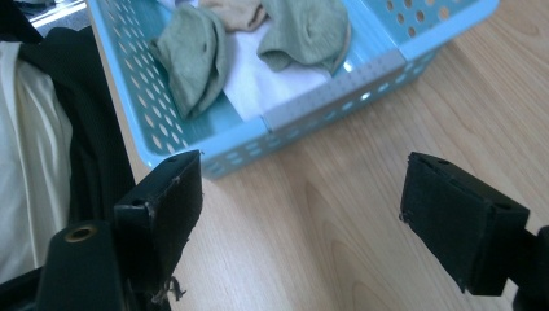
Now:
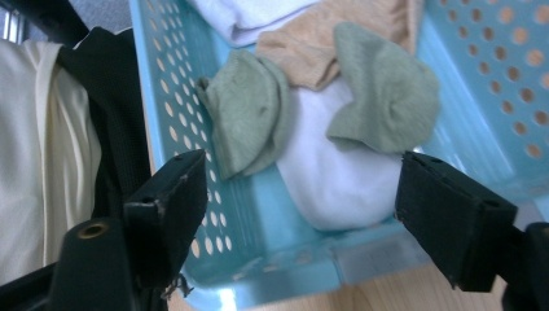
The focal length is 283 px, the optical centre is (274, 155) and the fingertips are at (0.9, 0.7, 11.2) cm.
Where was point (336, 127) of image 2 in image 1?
[263, 45]
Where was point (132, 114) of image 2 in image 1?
[97, 91]
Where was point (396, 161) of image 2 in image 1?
[322, 74]
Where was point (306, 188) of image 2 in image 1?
[250, 104]
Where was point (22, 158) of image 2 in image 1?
out of view
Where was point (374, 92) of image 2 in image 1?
[294, 19]
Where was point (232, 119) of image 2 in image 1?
[183, 65]
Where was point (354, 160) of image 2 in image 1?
[287, 77]
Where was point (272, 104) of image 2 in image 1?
[210, 38]
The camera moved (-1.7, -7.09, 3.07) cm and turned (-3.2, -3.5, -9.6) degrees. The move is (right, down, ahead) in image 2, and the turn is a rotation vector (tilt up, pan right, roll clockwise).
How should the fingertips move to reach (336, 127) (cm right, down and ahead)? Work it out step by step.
Same point in image 1: (263, 45)
Lens distortion: small
Without the rotation = (263, 45) rotated by (3.2, 3.5, 9.6) degrees = (300, 27)
Parallax in y = 27 - 127 = -100 px
Pixels from centre = 27 - 155 = -128 px
Depth = (focal length * move down - pixels from centre * move ahead) / parallax = (283 * (-7.09) - (-128) * 3.07) / (-100) = (-2006.47 - (-392.96)) / (-100) = -1613.51 / (-100) = 16.1 cm
Right of the camera = (x - centre x) * depth / focal length = (336 - 274) * 16.1 / 283 = 3.5 cm
Down from the camera = (y - centre y) * depth / focal length = (127 - 155) * 16.1 / 283 = -1.6 cm
From the fingertips = (right, down, depth) - fingertips = (3.5, -1.6, 16.1) - (0.9, 0.7, 11.2) = (2.6, -2.3, 4.9) cm
Is that point where the fingertips would close? no
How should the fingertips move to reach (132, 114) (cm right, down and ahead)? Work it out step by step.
Same point in image 1: (97, 91)
Lens distortion: small
Without the rotation = (97, 91) rotated by (3.2, 3.5, 9.6) degrees = (131, 50)
Parallax in y = 50 - 114 = -64 px
Pixels from centre = 50 - 155 = -105 px
Depth = (focal length * move down - pixels from centre * move ahead) / parallax = (283 * (-7.09) - (-105) * 3.07) / (-64) = (-2006.47 - (-322.35)) / (-64) = -1684.12 / (-64) = 26.3 cm
Right of the camera = (x - centre x) * depth / focal length = (132 - 274) * 26.3 / 283 = -13.2 cm
Down from the camera = (y - centre y) * depth / focal length = (114 - 155) * 26.3 / 283 = -3.8 cm
From the fingertips = (right, down, depth) - fingertips = (-13.2, -3.8, 26.3) - (0.9, 0.7, 11.2) = (-14.1, -4.5, 15.1) cm
Is that point where the fingertips would close? no
